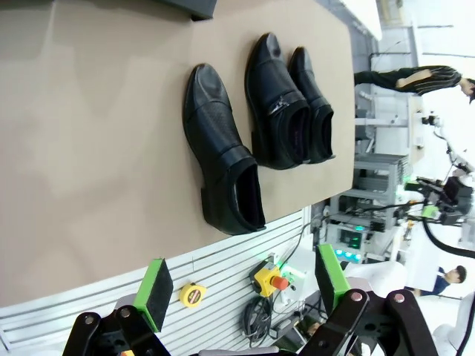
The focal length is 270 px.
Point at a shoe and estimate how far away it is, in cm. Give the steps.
Position in the image: (231, 203)
Opposite edges: (201, 65), (240, 233)
Apparent size = √((240 - 201)² + (233 - 65)²) = 172 px
Real size ≈ 26.4 cm
Depth = focal length · real size / apparent size = 270 · 26.4 / 172 = 41.4 cm
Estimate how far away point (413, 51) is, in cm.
269.4
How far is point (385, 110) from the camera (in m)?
3.28
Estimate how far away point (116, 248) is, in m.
0.35
